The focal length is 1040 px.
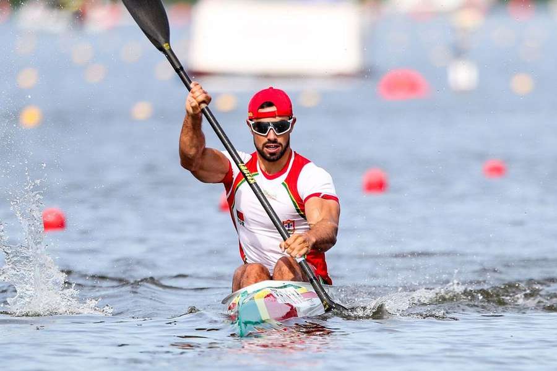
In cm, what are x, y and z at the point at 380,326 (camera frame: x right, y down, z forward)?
(75, 103, 766)

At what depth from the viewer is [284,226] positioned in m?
7.66

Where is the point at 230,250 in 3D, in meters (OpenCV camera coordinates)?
(-0.54, 0.72, 11.65)

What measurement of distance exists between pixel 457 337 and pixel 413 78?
88.9 feet

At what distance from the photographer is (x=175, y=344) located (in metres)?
7.05

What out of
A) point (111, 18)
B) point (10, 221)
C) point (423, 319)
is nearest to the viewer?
point (423, 319)

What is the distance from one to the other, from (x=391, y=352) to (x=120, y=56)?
53.4 meters

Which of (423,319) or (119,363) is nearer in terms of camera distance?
(119,363)

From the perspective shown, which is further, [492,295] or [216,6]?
[216,6]

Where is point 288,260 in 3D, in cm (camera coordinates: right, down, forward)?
(7, 54, 752)

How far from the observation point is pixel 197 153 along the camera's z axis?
290 inches

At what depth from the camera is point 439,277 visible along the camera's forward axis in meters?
10.3

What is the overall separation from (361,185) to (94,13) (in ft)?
101

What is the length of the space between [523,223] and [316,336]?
6436 mm

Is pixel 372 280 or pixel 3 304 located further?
pixel 372 280

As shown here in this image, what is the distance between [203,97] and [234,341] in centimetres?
169

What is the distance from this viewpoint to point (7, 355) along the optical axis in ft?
22.1

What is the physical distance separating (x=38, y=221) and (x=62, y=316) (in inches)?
60.2

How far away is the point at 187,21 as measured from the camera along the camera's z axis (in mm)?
79875

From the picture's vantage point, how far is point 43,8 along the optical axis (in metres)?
27.1

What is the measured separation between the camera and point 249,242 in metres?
7.80

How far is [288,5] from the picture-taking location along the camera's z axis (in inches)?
1326

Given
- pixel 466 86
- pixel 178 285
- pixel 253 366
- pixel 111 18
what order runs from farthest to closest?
1. pixel 111 18
2. pixel 466 86
3. pixel 178 285
4. pixel 253 366
